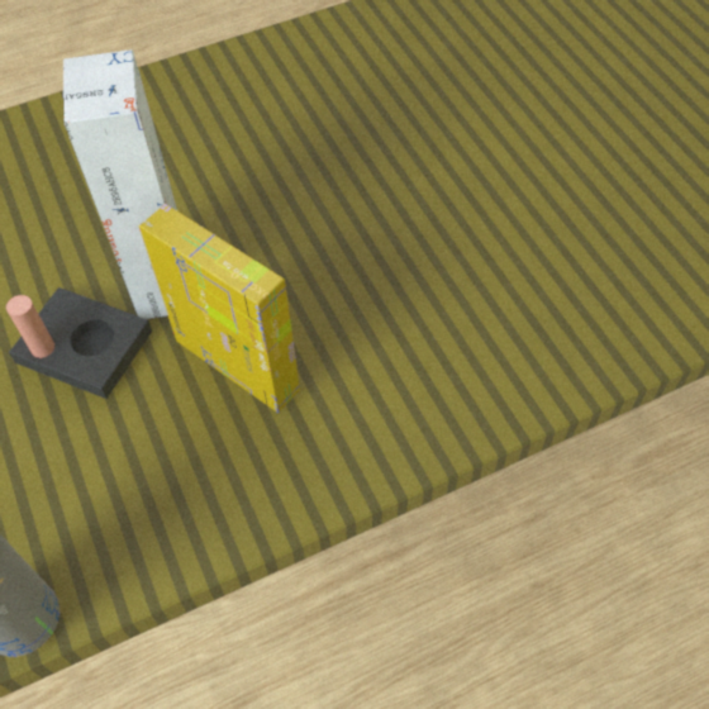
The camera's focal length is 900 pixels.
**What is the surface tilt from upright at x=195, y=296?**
0°

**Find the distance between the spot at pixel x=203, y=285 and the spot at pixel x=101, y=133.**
0.121 meters

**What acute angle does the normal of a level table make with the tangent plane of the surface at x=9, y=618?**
0°

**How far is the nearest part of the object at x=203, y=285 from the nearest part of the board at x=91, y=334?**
0.024 meters

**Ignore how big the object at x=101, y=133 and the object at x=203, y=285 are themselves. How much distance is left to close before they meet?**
0.011 meters

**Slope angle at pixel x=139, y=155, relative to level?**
90°

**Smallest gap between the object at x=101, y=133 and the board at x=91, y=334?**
0.006 meters

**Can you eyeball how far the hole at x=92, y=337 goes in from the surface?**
0.013 meters

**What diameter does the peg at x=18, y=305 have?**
0.019 meters

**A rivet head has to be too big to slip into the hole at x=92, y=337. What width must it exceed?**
0.036 meters

